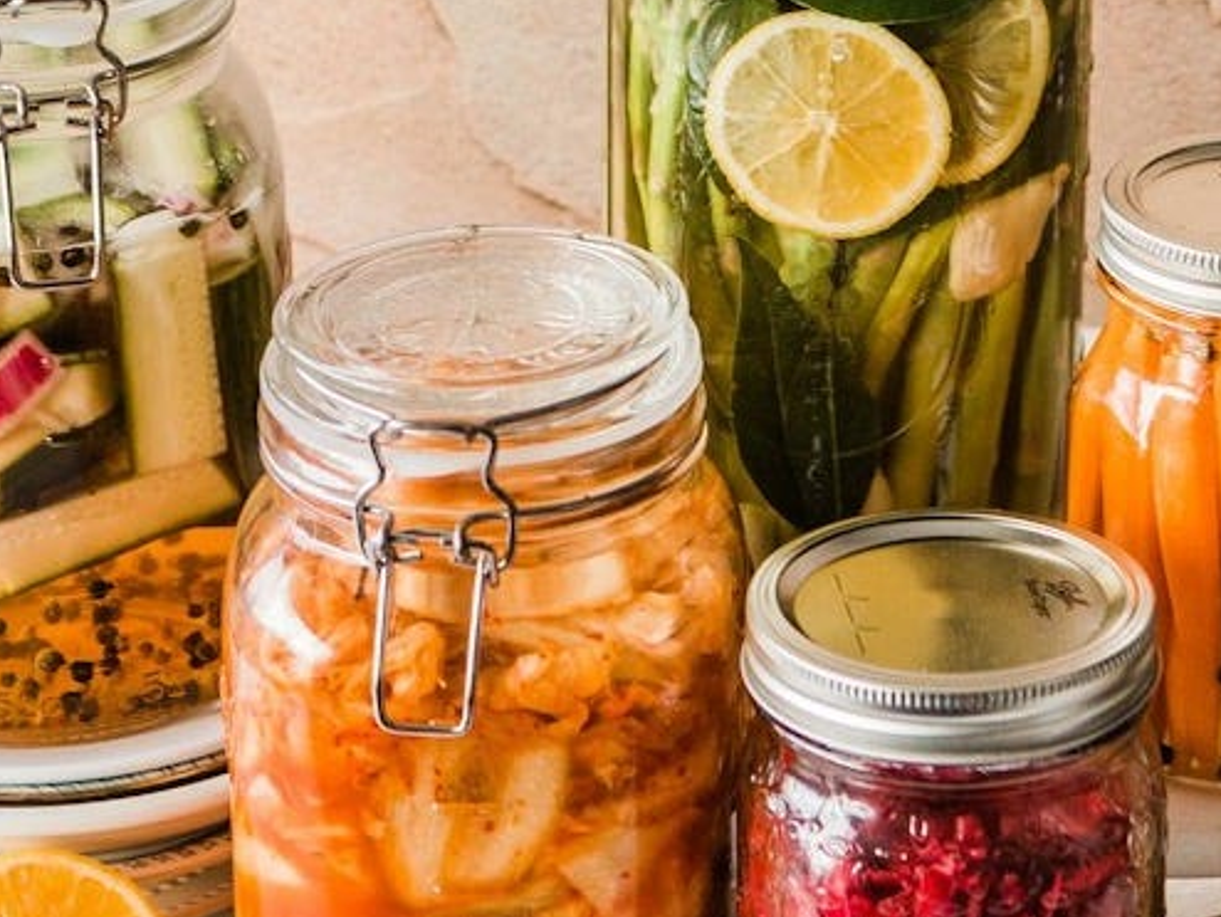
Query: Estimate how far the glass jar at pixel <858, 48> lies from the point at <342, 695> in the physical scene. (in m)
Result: 0.19 meters
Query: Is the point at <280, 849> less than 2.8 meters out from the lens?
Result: Yes
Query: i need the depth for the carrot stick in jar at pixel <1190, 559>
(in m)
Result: 1.23 meters
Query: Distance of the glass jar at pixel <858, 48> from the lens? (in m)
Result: 1.20 meters
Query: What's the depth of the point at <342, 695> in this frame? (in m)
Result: 1.16 meters
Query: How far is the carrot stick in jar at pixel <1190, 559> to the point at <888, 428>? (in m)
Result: 0.08 meters
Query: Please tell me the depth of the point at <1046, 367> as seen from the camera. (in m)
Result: 1.26 meters
